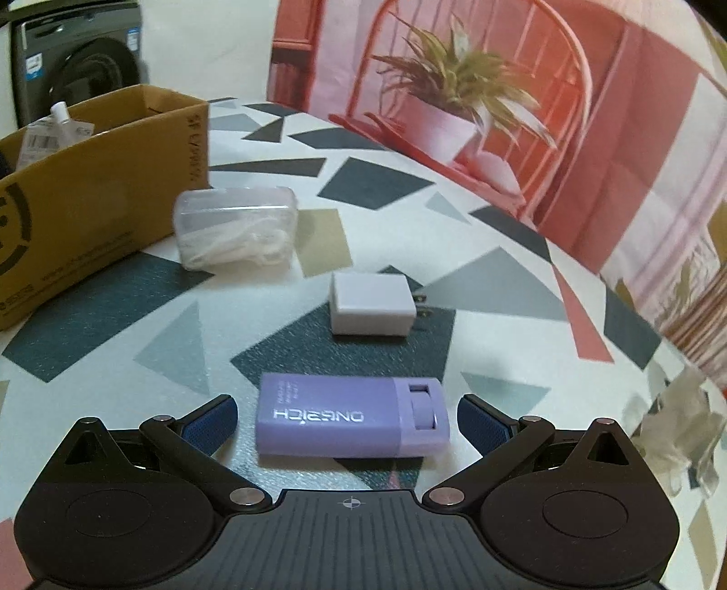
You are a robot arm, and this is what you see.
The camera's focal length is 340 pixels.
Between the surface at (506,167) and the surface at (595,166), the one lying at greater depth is the surface at (506,167).
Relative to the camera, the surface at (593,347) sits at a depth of 245mm.
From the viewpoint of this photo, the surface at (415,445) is 144mm away.
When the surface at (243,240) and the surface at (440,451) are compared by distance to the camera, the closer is the surface at (440,451).
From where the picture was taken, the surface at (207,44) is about 904mm away.
